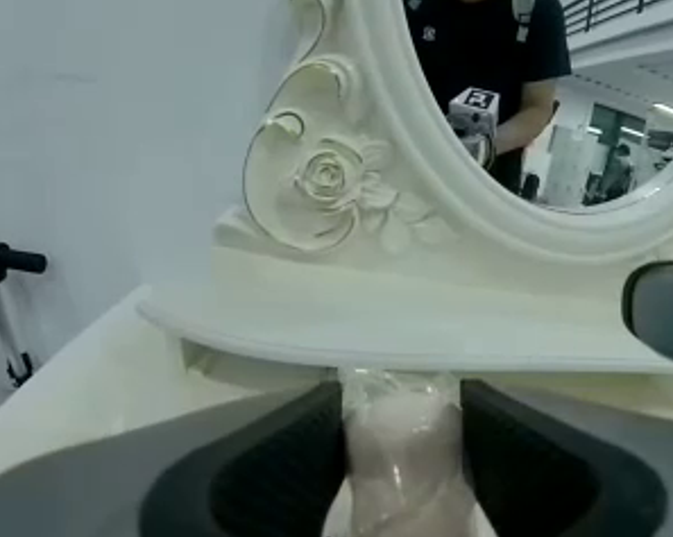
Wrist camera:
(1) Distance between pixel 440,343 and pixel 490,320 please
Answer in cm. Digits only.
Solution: 7.0
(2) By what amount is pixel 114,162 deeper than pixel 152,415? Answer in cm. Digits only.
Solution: 9.5
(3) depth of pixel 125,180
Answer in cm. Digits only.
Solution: 37.4
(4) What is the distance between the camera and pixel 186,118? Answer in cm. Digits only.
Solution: 33.7
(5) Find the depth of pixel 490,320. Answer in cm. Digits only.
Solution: 29.1
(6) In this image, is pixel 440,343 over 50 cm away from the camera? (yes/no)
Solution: No
